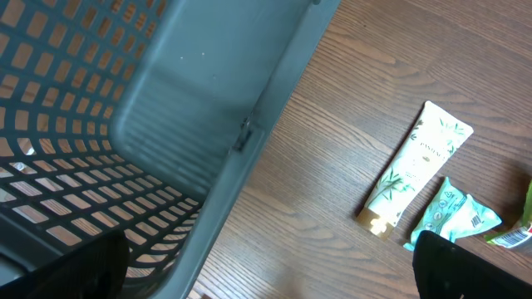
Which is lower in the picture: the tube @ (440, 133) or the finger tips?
The finger tips
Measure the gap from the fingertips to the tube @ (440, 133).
394 mm
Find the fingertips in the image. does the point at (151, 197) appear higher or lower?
Higher
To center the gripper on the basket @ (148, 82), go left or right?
Left
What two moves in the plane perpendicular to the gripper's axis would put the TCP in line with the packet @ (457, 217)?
Right by 261 mm, then down by 171 mm
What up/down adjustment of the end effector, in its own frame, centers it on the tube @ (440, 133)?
Down by 77 mm
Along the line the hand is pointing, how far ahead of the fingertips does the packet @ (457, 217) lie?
219 mm
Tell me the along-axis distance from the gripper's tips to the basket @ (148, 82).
397 mm
